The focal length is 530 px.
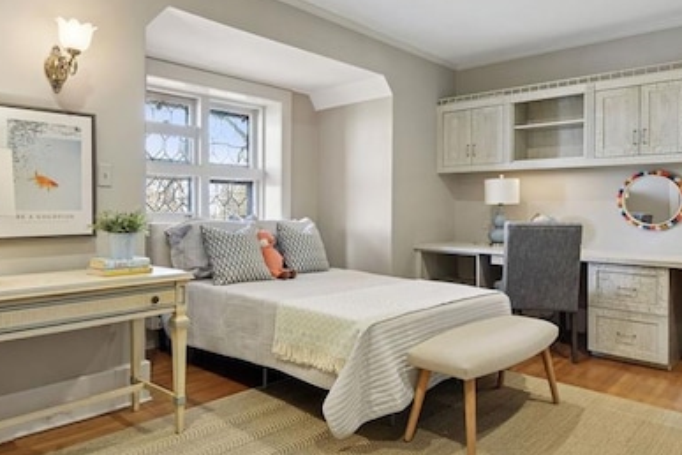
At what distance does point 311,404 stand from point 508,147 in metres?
2.91

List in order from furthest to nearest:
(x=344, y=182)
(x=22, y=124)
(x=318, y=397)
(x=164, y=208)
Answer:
(x=344, y=182), (x=164, y=208), (x=318, y=397), (x=22, y=124)

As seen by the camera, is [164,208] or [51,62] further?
[164,208]

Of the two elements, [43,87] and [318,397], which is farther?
[318,397]

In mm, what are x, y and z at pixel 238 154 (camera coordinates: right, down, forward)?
(-934, -671, 4706)

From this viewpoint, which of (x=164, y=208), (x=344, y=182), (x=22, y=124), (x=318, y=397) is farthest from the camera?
(x=344, y=182)

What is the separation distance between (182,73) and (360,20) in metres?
1.45

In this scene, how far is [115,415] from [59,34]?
193cm

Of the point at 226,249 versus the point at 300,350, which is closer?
the point at 300,350

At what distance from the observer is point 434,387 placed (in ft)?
10.4

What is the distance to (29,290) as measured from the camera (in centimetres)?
199

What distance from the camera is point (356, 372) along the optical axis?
2393 millimetres

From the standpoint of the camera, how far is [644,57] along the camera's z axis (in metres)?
4.25

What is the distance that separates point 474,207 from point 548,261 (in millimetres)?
1582

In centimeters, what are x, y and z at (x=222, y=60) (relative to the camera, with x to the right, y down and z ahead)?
(-91, -127, 389)

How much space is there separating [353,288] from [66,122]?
187 centimetres

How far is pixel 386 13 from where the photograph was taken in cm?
391

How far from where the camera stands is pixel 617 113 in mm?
4135

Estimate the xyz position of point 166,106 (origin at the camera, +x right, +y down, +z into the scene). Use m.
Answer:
(-1.41, -0.97, 4.10)

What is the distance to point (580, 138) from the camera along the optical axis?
4.63 meters

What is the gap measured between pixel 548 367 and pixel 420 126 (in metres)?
2.61

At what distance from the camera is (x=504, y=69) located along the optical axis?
503 cm

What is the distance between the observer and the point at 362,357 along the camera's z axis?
241 centimetres
